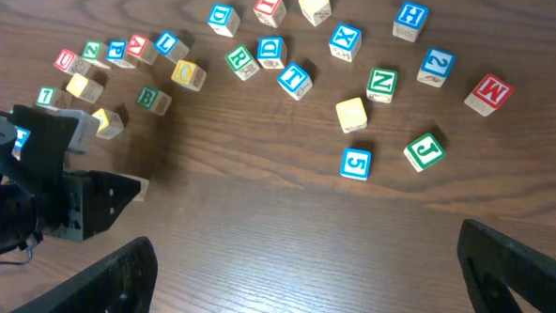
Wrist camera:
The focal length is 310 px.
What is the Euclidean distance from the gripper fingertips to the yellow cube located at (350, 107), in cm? Approximately 27.5 centimetres.
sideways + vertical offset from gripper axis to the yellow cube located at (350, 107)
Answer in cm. The sideways and vertical offset from the gripper's axis to the yellow cube located at (350, 107) is 6.0 centimetres right and 3.9 centimetres down.
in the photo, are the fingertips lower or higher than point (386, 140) In the photo, the fingertips appear lower than point (386, 140).
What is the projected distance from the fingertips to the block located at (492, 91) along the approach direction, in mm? Roughly 247 millimetres.
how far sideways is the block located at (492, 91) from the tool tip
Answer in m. 0.208 metres right, roughly.
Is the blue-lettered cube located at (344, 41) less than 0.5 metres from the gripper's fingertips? Yes.
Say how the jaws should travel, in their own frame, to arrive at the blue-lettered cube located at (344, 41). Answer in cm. You'd move 5.5 centimetres right, 2.9 centimetres up and 31.6 centimetres forward.
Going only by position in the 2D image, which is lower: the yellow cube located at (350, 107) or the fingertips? In the 2D image, the fingertips appear lower than the yellow cube located at (350, 107).
